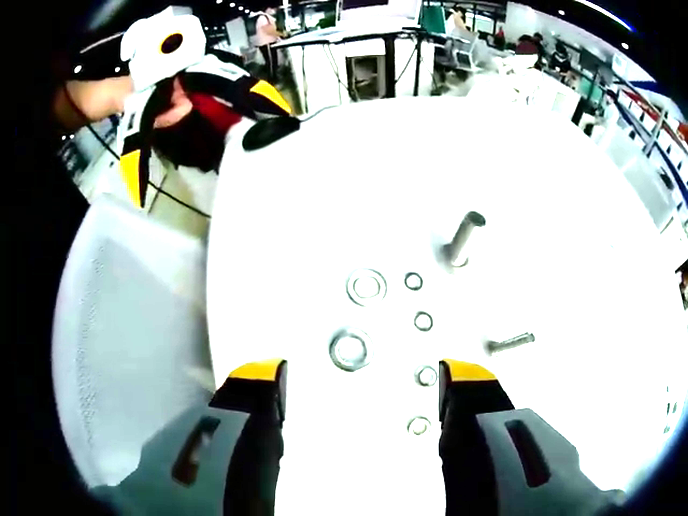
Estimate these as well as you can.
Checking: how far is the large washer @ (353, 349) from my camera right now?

0.178 meters

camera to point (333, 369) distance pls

0.171 meters

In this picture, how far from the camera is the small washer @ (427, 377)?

0.161 meters

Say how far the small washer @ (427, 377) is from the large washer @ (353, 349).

0.065 meters

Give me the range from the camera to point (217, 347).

0.184 meters

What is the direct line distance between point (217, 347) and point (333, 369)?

0.117 meters

